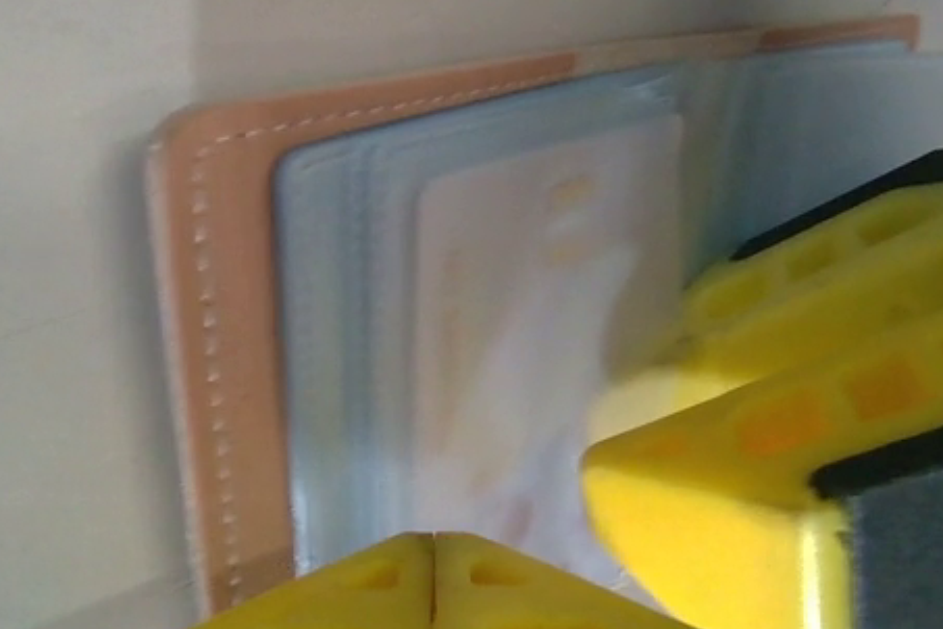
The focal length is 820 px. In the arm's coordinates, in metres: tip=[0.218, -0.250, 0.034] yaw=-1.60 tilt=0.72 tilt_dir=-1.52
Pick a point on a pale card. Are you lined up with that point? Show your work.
Pale card: pixel (546, 315)
Spot straight below the gripper: (360, 516)
Offset right in the image ≈ 0.032 m
Offset up in the image ≈ 0.018 m
Image right, in the arm's axes = (cos(yaw), sin(yaw)) = (cos(-1.60), sin(-1.60)) = (-0.029, -1.000)
Image up, in the arm's axes = (-sin(yaw), cos(yaw)) = (1.000, -0.029)
Move = offset right × image right + offset up × image up = 0.032 × (-0.029, -1.000) + 0.018 × (1.000, -0.029) = (0.017, -0.033) m
New position = tip + move = (0.218, -0.250) + (0.017, -0.033) = (0.235, -0.283) m
Distance to move = √(0.017² + (-0.033)²) = 0.037 m
Lined up (within 0.02 m)? 0.037 ≥ 0.02, so no
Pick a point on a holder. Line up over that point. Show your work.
Holder: pixel (196, 359)
Spot straight below the gripper: (360, 516)
Offset right in the image ≈ -0.018 m
Offset up in the image ≈ 0.029 m
Image right, in the arm's axes = (cos(yaw), sin(yaw)) = (cos(-1.60), sin(-1.60)) = (-0.029, -1.000)
Image up, in the arm's axes = (-sin(yaw), cos(yaw)) = (1.000, -0.029)
Move = offset right × image right + offset up × image up = -0.018 × (-0.029, -1.000) + 0.029 × (1.000, -0.029) = (0.030, 0.017) m
New position = tip + move = (0.218, -0.250) + (0.030, 0.017) = (0.248, -0.233) m
Distance to move = √(0.030² + 0.017²) = 0.034 m
Lined up before the move (within 0.02 m)? 0.034 ≥ 0.02, so no
